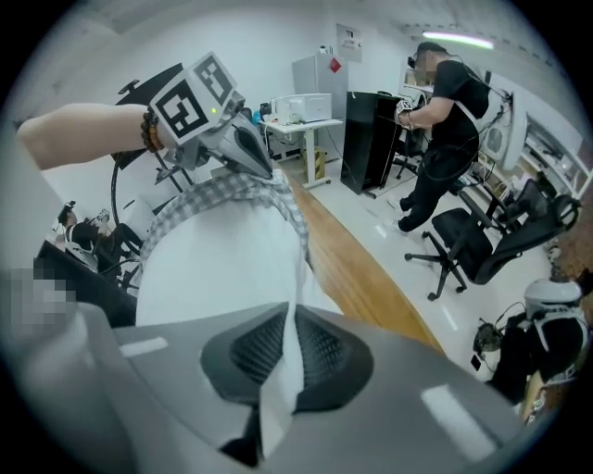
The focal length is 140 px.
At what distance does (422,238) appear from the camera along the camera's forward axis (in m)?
1.057

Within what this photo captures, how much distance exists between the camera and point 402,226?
3.531ft

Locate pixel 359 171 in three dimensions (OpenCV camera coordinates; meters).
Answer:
(0.674, -0.623, 1.353)

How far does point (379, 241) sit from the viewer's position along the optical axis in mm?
1121

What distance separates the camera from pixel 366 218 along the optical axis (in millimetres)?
1294

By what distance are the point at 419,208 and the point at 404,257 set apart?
0.407 meters

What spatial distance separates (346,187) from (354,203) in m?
0.280

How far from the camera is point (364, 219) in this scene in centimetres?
128.5

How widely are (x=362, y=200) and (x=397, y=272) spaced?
833mm

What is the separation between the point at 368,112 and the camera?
933mm

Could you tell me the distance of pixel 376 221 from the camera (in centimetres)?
125.2

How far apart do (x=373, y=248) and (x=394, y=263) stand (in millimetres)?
202

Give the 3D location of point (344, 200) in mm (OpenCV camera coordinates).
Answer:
(535, -333, 1472)

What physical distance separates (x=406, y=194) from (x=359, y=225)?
856mm

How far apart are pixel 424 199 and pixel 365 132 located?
2.556 feet

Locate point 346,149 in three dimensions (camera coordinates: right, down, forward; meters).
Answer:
(0.563, -0.879, 1.359)

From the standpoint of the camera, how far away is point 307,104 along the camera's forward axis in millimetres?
987

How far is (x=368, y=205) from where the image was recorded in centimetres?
139.3

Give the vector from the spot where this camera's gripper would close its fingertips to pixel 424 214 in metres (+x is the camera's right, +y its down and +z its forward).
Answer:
(0.981, -0.180, 0.738)
